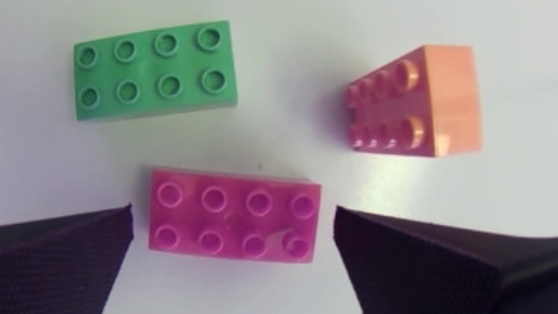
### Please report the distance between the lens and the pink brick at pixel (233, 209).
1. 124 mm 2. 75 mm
1.

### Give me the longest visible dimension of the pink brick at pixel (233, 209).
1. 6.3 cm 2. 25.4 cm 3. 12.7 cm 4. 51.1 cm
1.

